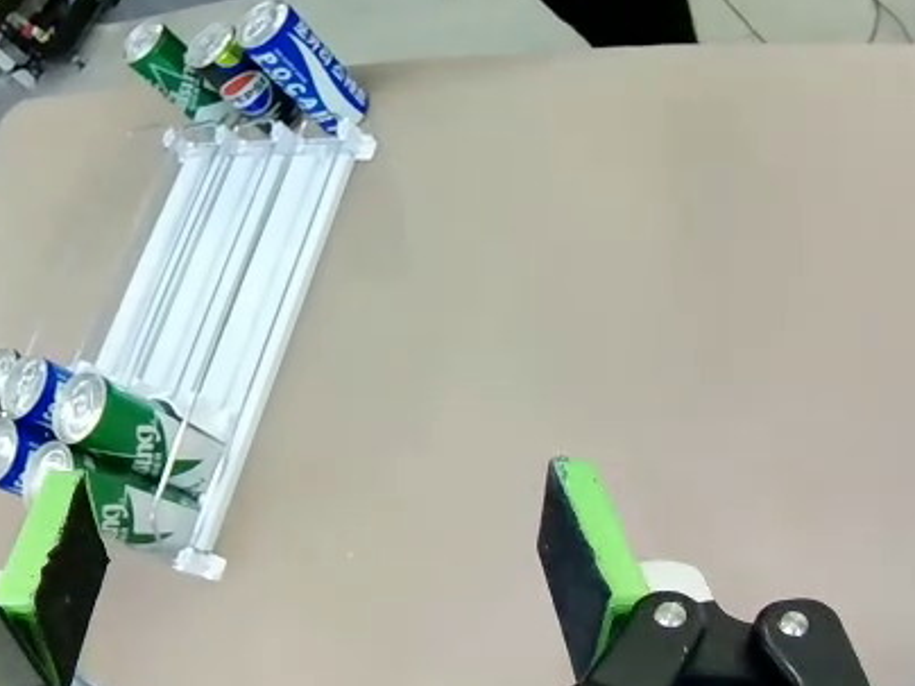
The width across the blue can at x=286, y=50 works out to 4.9 cm.
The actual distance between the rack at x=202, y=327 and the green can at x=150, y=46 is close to 26.3 cm.
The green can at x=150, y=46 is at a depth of 74.0 cm.
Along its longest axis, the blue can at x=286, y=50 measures 13.2 cm.
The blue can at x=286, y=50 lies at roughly 65.5 cm from the camera.
